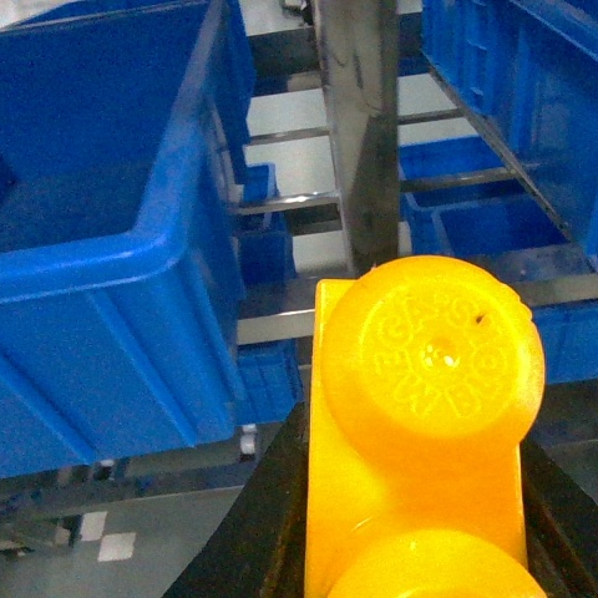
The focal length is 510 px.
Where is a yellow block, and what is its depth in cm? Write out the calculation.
Pixel: (429, 361)
Edge pixels: (310, 427), (530, 427)
Apparent span = 530 - 310 = 220 px
Real span: about 2.9 cm
Depth = focal length * real span / apparent span = 510 * 2.9 / 220 = 6.7 cm
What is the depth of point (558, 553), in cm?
6.4
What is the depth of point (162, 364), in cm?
26.8
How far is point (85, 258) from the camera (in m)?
0.209
